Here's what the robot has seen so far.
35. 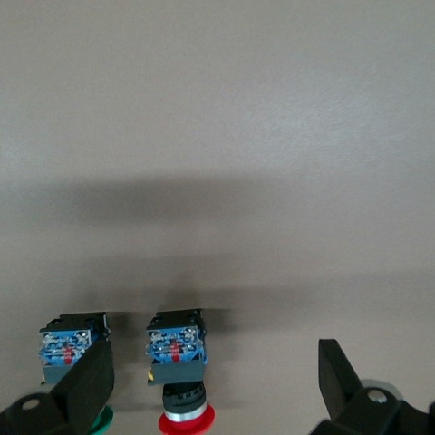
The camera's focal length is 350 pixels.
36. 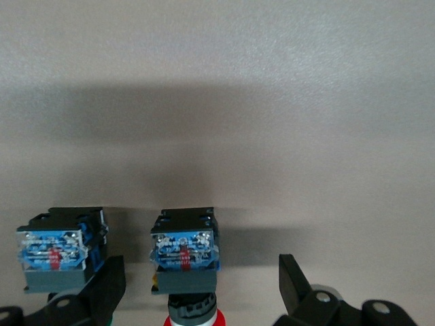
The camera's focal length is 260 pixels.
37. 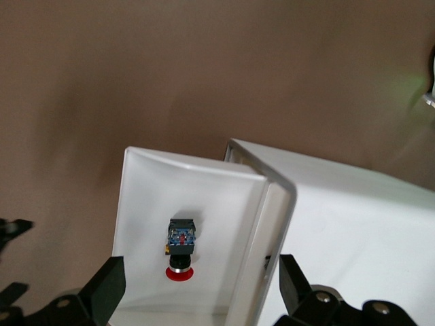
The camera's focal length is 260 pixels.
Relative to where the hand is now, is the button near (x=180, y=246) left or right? Left.
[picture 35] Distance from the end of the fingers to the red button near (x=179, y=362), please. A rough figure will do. 8 cm.
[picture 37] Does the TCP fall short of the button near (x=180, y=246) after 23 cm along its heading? No.
